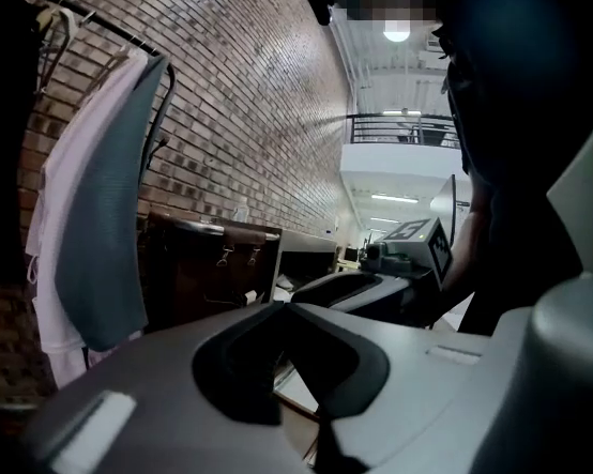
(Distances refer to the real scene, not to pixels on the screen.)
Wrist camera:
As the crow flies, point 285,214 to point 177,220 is 3.9 ft.
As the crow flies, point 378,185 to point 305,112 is 8.4 ft.
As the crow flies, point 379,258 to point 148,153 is 1.9 ft.
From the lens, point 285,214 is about 4.9 ft away.
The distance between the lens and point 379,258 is 0.6 ft.
